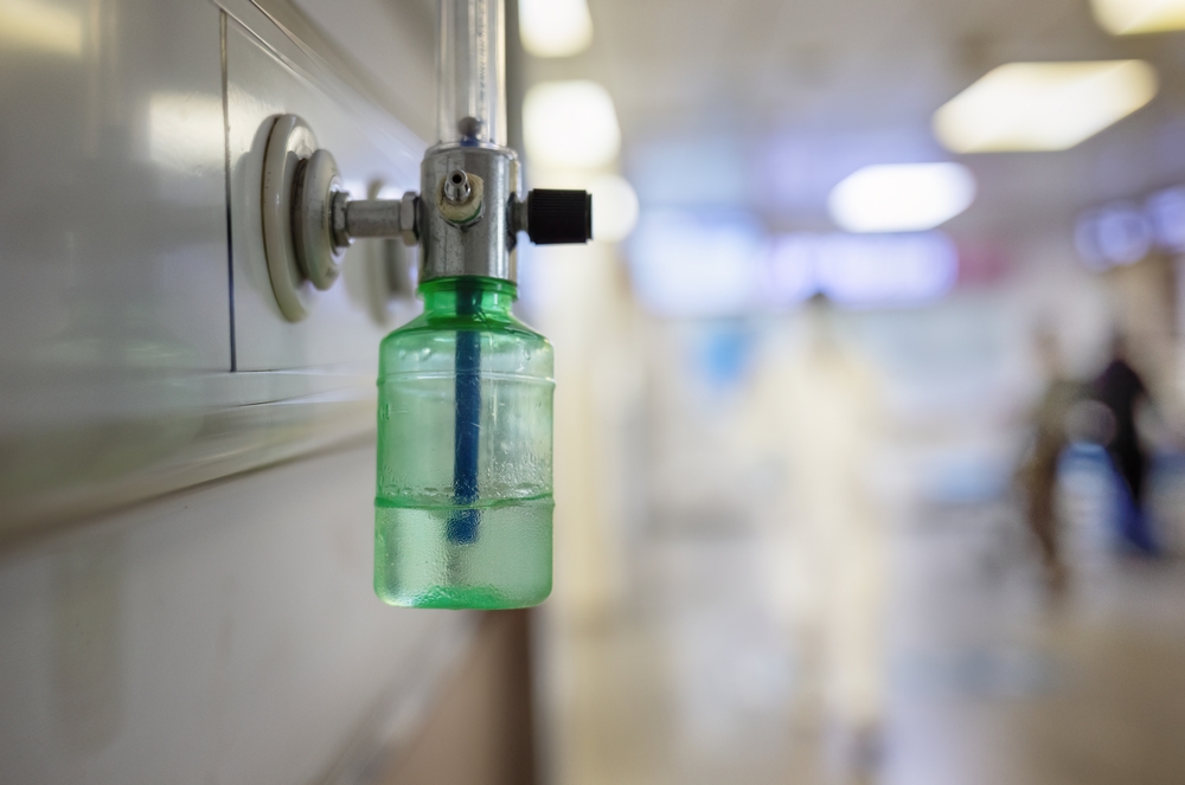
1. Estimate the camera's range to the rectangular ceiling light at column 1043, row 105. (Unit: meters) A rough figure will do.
3.3 metres
